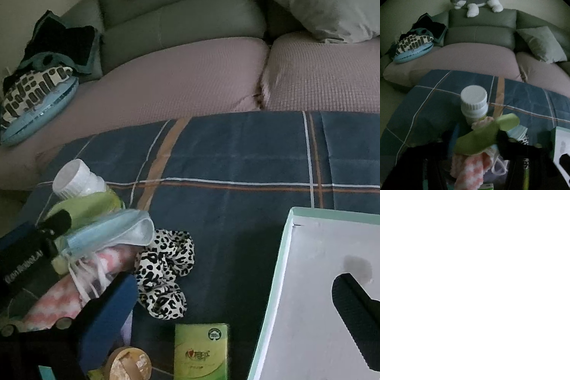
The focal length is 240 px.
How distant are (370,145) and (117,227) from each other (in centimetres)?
31.4

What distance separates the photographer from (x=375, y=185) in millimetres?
199

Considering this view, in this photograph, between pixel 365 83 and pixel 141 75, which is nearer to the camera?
pixel 365 83

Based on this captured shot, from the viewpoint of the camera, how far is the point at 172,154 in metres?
0.343

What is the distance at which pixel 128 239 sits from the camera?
0.673 ft

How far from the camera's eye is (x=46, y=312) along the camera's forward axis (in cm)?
16.8

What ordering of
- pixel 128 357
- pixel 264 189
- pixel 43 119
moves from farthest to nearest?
pixel 43 119 > pixel 264 189 > pixel 128 357

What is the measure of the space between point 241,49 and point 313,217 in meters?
0.635

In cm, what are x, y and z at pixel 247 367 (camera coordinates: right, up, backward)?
(4.1, -14.7, -15.0)

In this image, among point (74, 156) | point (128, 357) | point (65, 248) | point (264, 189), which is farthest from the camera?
point (74, 156)

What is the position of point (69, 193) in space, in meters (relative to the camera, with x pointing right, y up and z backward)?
(-0.136, -0.002, -0.240)

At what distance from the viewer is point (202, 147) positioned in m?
0.330

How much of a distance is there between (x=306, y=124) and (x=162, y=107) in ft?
1.001

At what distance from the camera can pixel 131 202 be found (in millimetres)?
316

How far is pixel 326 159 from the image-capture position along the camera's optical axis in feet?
0.809

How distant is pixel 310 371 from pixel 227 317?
88mm

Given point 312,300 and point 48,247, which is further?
point 312,300

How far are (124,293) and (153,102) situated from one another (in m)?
0.490

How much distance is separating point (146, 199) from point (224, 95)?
28.1cm

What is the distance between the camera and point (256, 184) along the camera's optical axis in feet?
0.853

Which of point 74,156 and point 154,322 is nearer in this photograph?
point 154,322

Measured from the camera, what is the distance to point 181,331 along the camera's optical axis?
172mm

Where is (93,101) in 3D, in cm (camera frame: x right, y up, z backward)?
(-33.1, 29.1, -69.5)
